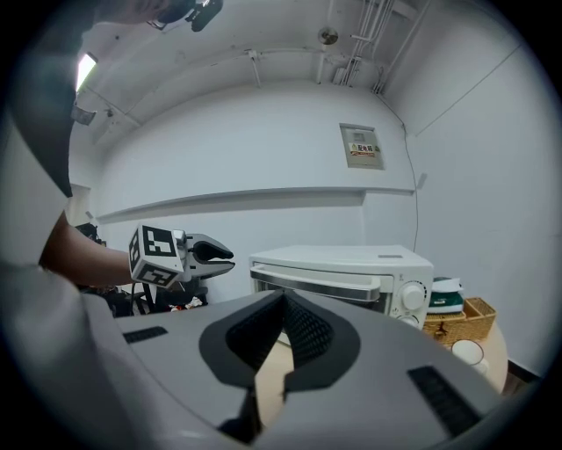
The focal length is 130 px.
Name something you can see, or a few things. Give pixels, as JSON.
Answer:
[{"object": "handle bar", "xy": [325, 282]}]

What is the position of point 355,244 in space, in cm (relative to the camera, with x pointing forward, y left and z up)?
(126.4, -74.6, -20.0)

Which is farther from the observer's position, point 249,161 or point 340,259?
point 249,161

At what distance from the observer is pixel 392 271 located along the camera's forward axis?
18.0cm

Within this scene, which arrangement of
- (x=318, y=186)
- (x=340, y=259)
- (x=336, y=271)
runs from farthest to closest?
(x=318, y=186), (x=340, y=259), (x=336, y=271)

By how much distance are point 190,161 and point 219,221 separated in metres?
0.777

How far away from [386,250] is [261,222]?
3.761ft

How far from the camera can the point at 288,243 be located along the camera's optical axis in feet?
4.271

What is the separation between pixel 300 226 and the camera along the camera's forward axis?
1.302 m

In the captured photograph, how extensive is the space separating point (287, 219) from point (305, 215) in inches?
7.02

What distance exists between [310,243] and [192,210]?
137.1 centimetres

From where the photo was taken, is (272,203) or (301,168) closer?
(301,168)

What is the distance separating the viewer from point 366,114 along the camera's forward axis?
117.5 cm

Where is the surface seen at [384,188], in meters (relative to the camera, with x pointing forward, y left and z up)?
(1.144, -1.039, 0.379)

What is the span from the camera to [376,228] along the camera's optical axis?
1.169m

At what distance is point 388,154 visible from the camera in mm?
1142

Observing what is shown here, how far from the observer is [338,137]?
117.6 centimetres

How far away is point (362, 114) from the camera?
1.177 m
